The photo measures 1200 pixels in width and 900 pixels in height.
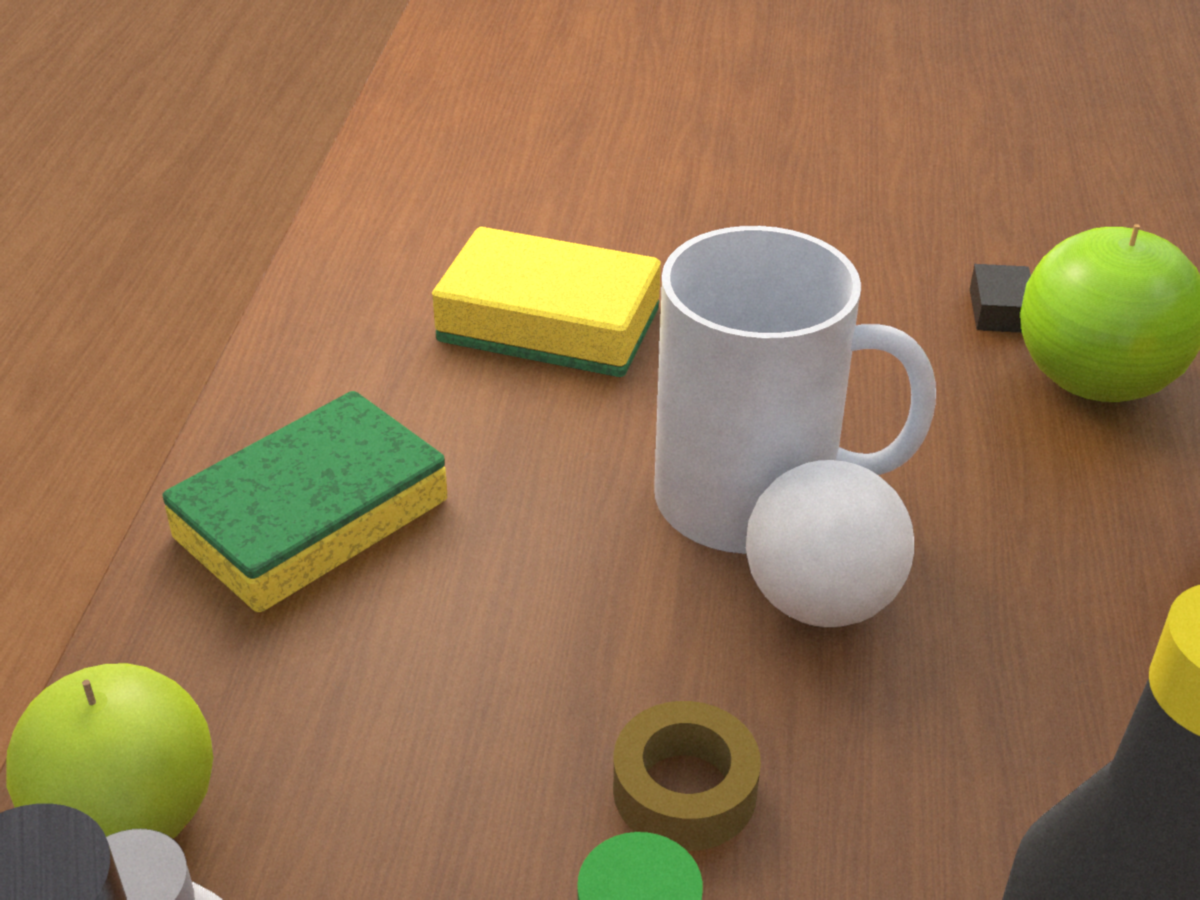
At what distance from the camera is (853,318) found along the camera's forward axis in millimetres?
609

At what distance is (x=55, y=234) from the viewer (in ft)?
6.798

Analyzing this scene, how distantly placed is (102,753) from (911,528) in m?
0.311

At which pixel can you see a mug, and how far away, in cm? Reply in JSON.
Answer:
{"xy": [762, 382], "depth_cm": 60.2}

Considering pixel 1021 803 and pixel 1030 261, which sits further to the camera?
pixel 1030 261

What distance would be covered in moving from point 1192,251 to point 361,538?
19.21 inches

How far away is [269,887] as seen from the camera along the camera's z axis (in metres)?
0.534

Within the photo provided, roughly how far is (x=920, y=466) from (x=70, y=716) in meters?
0.385

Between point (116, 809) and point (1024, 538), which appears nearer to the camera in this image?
point (116, 809)

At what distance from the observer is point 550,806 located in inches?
22.09

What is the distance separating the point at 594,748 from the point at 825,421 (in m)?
0.163

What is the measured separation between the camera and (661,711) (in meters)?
0.571

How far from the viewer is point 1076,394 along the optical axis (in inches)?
28.87

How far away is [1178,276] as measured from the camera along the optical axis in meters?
0.697

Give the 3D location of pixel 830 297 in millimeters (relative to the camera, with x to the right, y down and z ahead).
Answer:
(96, -64, 645)

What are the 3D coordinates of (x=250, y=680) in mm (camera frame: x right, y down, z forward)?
(-137, 91, 606)

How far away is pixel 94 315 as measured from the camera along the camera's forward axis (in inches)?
76.00

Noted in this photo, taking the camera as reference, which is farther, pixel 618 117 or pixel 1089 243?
pixel 618 117
